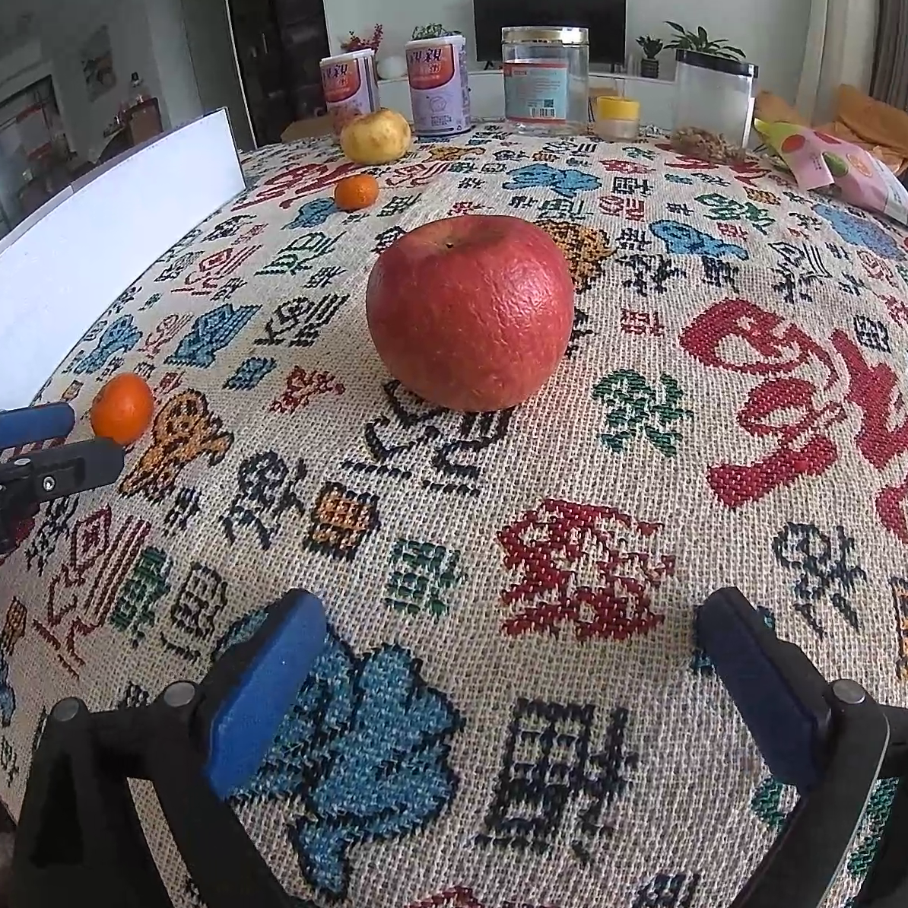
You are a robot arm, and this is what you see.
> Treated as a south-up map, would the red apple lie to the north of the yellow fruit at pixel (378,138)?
yes
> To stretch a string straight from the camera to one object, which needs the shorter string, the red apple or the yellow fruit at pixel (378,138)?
the red apple
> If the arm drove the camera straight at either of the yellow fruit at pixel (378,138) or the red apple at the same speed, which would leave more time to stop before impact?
the yellow fruit
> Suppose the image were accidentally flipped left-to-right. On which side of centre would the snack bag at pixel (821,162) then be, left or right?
left
